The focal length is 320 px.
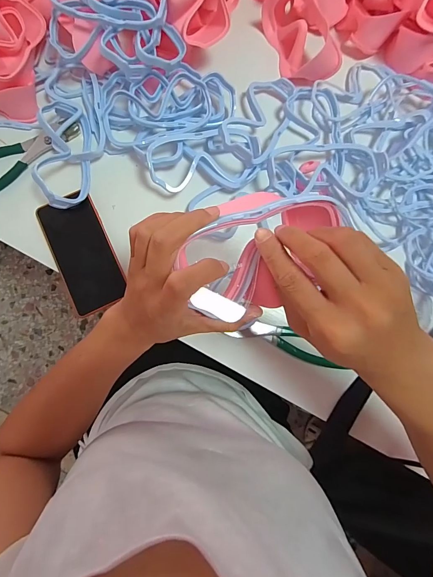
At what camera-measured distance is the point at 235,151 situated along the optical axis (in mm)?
405

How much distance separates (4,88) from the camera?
374mm

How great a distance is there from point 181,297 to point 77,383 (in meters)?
0.155

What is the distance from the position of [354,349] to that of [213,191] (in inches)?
11.92

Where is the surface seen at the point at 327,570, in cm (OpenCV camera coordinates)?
(6.2, 16.8, 24.5)

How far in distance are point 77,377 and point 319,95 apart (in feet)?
1.609

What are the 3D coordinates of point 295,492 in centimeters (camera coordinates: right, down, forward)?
(5.5, 15.1, 29.3)

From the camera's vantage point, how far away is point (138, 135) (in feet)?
1.396

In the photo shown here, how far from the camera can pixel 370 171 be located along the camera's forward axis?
1.521 feet

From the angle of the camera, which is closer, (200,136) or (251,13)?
(200,136)

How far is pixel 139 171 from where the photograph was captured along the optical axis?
43.0 centimetres

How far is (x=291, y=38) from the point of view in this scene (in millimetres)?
447

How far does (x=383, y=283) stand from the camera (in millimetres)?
207

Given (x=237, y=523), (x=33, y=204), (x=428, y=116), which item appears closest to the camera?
(x=237, y=523)

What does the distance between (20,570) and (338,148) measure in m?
0.531

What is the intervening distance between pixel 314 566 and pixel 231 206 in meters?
0.251

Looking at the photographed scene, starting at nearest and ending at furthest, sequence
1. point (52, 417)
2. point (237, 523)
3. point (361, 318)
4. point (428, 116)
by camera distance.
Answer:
point (361, 318)
point (237, 523)
point (52, 417)
point (428, 116)

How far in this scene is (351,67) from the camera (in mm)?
486

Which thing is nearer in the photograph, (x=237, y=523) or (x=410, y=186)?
(x=237, y=523)

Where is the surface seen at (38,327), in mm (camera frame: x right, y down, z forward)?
(-669, 131, 1130)

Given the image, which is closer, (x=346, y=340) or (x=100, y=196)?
(x=346, y=340)

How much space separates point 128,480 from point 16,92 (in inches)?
19.42

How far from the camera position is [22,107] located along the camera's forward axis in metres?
0.396
